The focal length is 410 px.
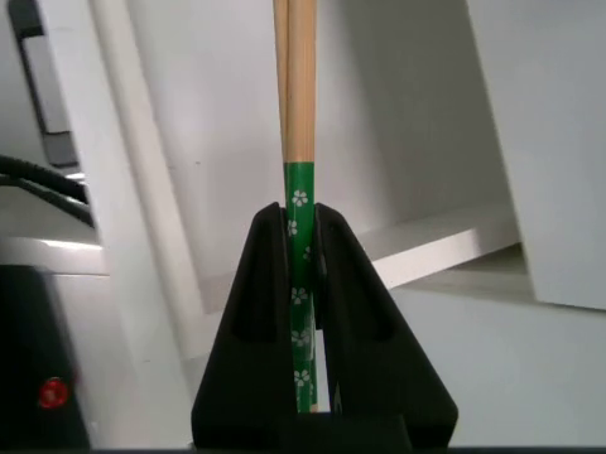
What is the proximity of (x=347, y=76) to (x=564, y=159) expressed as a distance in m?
0.19

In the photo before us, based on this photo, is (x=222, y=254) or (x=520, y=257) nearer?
(x=520, y=257)

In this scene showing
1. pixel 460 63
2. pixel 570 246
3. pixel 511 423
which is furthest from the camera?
pixel 460 63

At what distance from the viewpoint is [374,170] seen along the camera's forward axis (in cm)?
35.6

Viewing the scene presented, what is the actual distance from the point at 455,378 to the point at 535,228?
0.15 meters

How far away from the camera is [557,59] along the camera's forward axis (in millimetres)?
190

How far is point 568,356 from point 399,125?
21.3 cm

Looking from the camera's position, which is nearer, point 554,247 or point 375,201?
point 554,247

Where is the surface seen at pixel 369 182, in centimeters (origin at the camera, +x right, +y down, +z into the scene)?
(5.4, -3.7, 35.5)

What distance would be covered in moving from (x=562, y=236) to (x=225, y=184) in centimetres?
22.8

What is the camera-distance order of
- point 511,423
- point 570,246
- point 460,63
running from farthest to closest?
1. point 460,63
2. point 511,423
3. point 570,246

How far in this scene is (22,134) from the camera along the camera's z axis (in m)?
0.55

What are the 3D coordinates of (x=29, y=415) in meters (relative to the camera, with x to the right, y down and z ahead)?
(-0.277, 0.191, 0.396)

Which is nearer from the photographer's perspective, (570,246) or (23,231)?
(570,246)

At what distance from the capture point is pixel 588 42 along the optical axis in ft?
0.58

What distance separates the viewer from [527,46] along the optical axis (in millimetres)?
201

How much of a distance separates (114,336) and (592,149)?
1.384 ft

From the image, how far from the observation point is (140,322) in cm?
16.8

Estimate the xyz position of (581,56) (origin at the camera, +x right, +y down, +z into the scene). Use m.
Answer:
(0.115, -0.071, 0.182)

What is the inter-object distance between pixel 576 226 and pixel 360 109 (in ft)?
0.64

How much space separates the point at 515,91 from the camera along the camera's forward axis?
0.21 metres

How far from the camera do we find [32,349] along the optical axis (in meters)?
0.40

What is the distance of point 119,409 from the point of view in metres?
0.42
